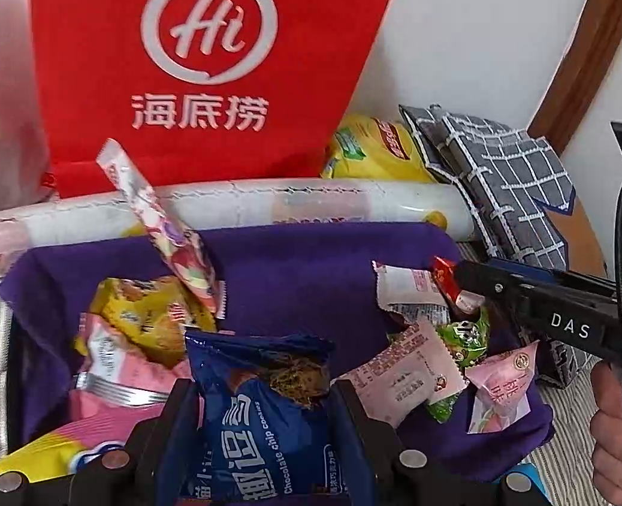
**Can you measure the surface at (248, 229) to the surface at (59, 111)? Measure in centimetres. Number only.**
16

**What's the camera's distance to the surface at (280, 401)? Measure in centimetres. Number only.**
11

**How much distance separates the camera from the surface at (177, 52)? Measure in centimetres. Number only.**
20

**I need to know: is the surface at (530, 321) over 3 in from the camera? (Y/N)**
Y

